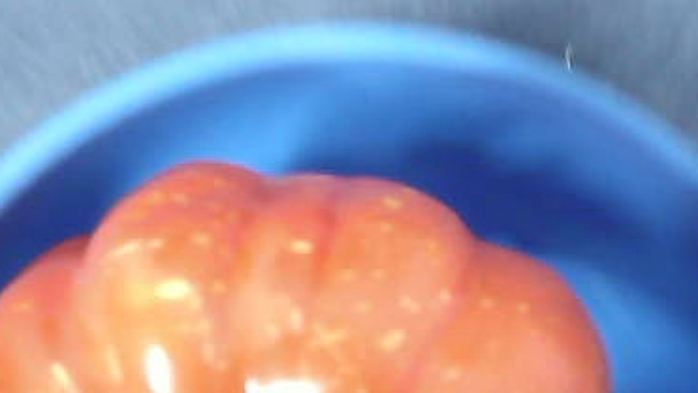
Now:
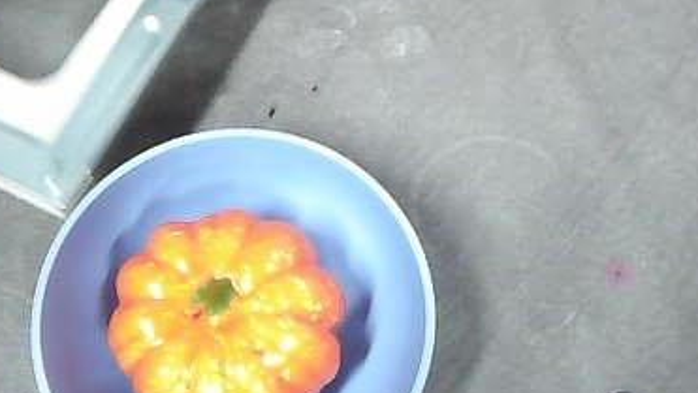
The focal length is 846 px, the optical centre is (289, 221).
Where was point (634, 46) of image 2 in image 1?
out of view
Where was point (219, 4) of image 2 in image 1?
out of view
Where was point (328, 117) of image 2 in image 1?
out of view
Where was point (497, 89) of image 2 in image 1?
out of view
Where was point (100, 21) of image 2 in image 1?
out of view
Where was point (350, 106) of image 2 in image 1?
out of view
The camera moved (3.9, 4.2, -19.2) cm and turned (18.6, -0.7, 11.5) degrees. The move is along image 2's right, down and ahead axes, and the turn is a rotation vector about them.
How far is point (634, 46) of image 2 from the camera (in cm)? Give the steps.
Match in image 1: out of view, so can't triangulate
Depth by eye ≈ 37.4 cm
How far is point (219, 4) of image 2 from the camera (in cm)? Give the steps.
Match in image 1: out of view, so can't triangulate
Depth by eye ≈ 39.2 cm
